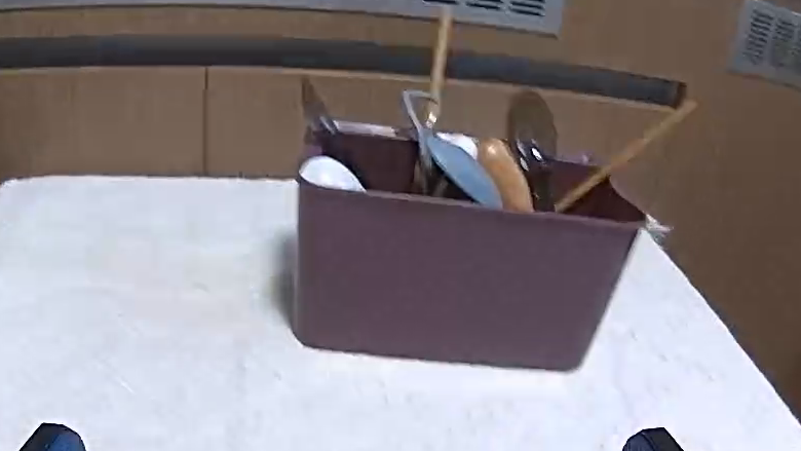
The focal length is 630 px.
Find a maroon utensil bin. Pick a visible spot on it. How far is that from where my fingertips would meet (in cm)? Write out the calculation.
Where the fingertips would meet: pixel (349, 407), depth: about 13.1 cm
Maroon utensil bin: pixel (402, 276), depth: about 33.0 cm
Ahead = object depth - fingertip depth = 33.0 - 13.1 = 19.9 cm
Right of the fingertips: about 2.7 cm
Down from the fingertips: about -1.7 cm
Straight-line distance = sqrt(ahead^2 + right^2 + down^2) = sqrt(19.9^2 + 2.7^2 + (-1.7)^2) = 20.2 cm
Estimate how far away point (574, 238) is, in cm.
31.2
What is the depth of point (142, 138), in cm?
51.1
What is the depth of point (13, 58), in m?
0.46
